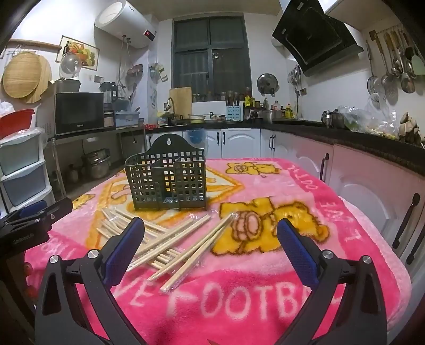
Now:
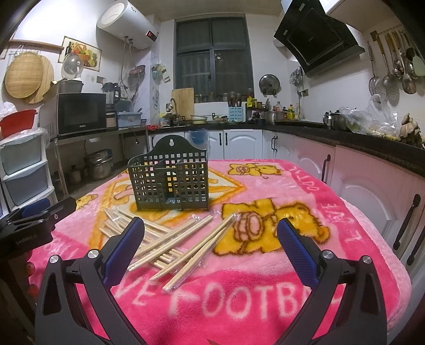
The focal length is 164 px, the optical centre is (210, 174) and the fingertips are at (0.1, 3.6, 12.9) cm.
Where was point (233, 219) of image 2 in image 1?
[231, 218]
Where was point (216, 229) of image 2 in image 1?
[214, 229]
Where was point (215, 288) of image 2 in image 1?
[213, 288]
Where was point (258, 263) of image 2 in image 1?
[257, 262]
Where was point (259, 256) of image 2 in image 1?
[258, 256]
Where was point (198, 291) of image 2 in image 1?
[196, 291]
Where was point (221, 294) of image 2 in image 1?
[219, 294]
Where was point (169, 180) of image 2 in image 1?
[167, 179]
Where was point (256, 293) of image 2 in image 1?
[255, 293]
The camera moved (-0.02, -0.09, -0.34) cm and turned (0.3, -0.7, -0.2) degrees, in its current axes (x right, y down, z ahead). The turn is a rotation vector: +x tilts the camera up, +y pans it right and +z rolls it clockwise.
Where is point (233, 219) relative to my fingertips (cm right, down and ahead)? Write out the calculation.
Match in image 1: (231, 218)
Lens distortion: small
With the camera's turn undone = (231, 218) rotated by (-0.3, 0.7, 0.2) degrees = (233, 219)
Shift in x = 233 - 233 = 0 px, too small to triangulate
Depth ≈ 30.9 cm
Right of the camera ≈ 4.3 cm
Down from the camera ≈ 8.7 cm
Offset = (right, down, depth) - fingertips = (4.3, 8.7, 30.9) - (0.1, 3.6, 12.9) = (4.2, 5.1, 18.0) cm
Between the fingers? no
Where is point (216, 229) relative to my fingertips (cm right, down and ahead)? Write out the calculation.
Match in image 1: (214, 229)
Lens distortion: small
With the camera's turn undone = (214, 229) rotated by (-0.3, 0.7, 0.2) degrees = (216, 230)
Shift in y = 230 - 229 = 1 px, too small to triangulate
Depth ≈ 26.6 cm
Right of the camera ≈ 0.9 cm
Down from the camera ≈ 9.4 cm
Offset = (right, down, depth) - fingertips = (0.9, 9.4, 26.6) - (0.1, 3.6, 12.9) = (0.8, 5.8, 13.7) cm
Between the fingers? no
